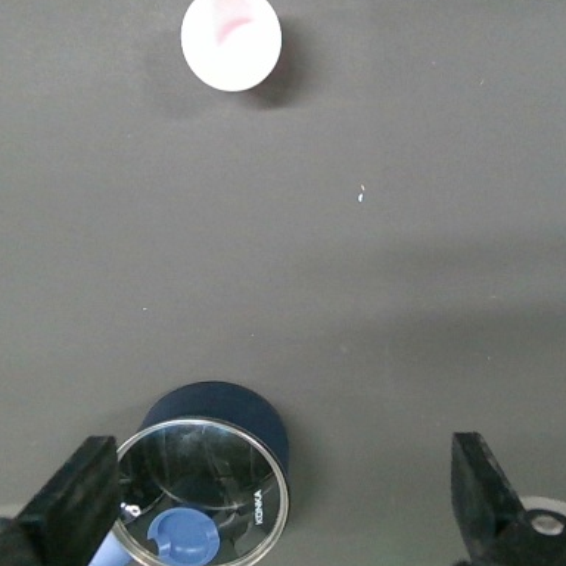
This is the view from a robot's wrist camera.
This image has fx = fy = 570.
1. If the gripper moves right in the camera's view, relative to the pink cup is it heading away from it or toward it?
away from it
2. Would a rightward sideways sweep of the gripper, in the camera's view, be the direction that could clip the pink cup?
no
